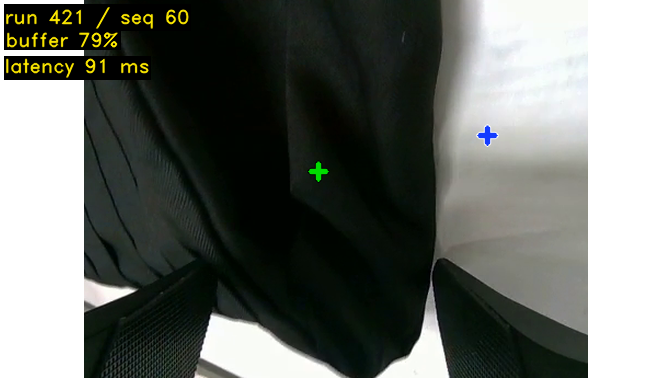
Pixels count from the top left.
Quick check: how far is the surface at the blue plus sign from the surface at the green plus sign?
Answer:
1.9 in
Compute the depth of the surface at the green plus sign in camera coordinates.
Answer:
4.8 in
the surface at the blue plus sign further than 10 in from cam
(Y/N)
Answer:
N
